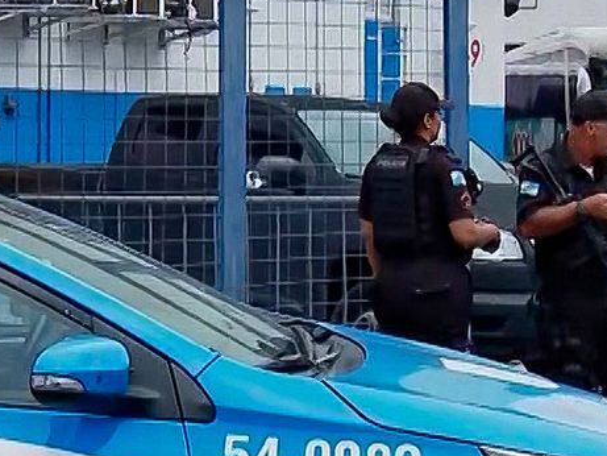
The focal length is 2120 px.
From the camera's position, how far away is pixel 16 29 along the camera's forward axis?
32.2 ft

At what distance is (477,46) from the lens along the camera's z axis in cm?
2466

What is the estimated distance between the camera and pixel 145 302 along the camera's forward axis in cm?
531

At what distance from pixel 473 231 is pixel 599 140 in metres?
0.64

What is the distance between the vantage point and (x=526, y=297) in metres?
12.5

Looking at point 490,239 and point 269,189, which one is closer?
point 490,239

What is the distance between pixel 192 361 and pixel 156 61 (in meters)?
5.70

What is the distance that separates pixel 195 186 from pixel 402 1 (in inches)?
83.3

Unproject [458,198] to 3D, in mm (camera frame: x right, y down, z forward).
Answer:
(599, -113, 8223)

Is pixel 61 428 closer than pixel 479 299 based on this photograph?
Yes

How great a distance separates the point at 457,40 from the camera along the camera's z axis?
11461 mm

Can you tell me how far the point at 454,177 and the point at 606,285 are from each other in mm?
760

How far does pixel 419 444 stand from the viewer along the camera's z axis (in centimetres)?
498

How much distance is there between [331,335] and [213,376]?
1085 millimetres

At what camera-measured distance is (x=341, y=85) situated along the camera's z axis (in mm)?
11486

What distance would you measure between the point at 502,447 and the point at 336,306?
19.1ft

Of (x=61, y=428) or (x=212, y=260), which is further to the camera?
(x=212, y=260)

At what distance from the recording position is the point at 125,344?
504 centimetres

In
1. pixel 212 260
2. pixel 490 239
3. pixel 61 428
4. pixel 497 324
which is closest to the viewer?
pixel 61 428

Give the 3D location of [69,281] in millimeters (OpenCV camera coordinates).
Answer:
(-573, 130, 5167)

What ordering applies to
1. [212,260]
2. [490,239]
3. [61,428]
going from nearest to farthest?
1. [61,428]
2. [490,239]
3. [212,260]

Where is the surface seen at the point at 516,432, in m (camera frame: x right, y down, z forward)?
(0.51, 0.49, 5.11)

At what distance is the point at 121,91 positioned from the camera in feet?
34.4
